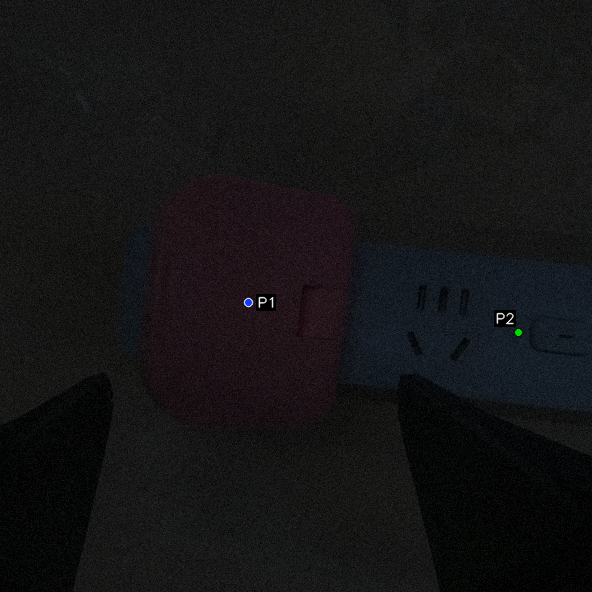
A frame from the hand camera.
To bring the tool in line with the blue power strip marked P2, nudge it right.
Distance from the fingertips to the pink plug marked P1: 2.8cm.
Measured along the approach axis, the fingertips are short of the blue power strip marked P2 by 2.0cm.
